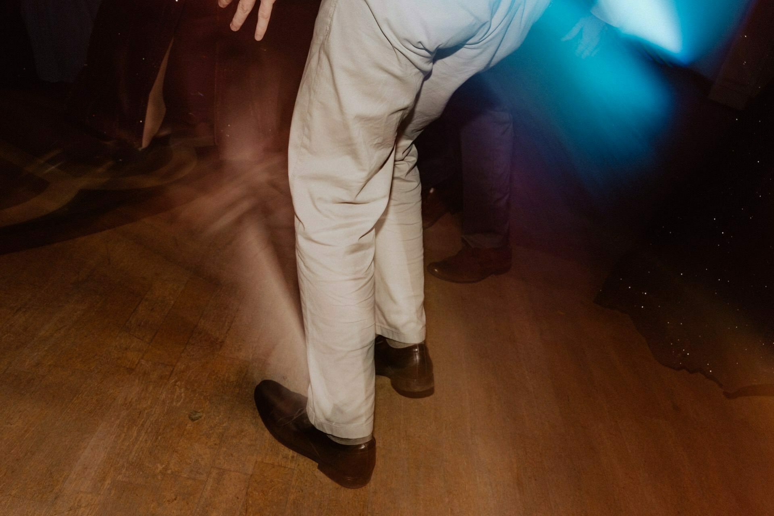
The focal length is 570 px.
Give me the depth of the brown dress shoe seen at (312, 439). In metres, please. Just the number.
1.08
What distance separates the point at (773, 404) from the camera? In metres, please. Just the number.
1.51
Work out how far the shoe sole seen at (319, 465) is from the camera's viewpoint. In metres, please. Just the number.
1.09
